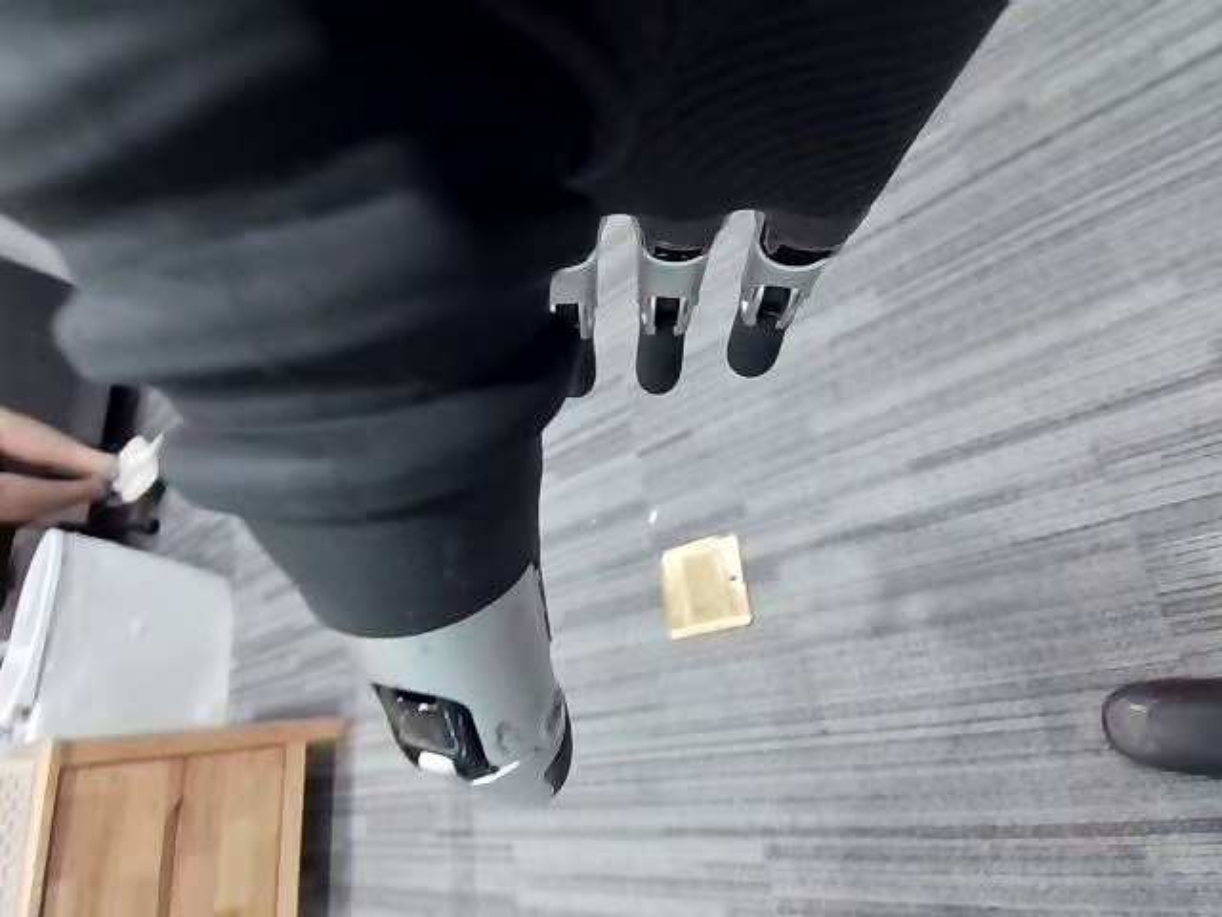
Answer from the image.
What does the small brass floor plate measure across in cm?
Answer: about 11.3 cm
